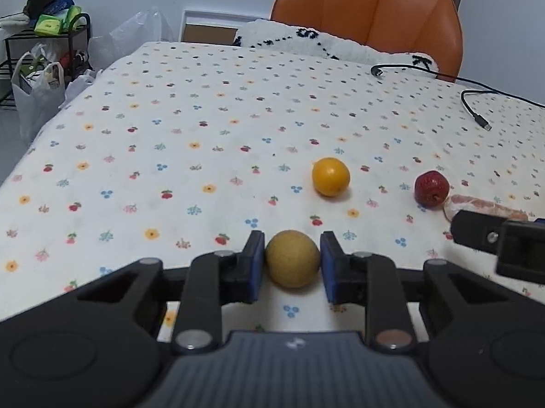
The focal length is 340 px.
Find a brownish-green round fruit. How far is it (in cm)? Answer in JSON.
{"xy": [292, 254], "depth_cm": 14.2}
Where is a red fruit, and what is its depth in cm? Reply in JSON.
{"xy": [432, 186], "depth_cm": 21.9}
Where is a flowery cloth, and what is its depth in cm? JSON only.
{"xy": [189, 147], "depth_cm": 23.5}
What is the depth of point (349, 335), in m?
0.06
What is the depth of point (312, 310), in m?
0.15
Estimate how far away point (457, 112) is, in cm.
39.6
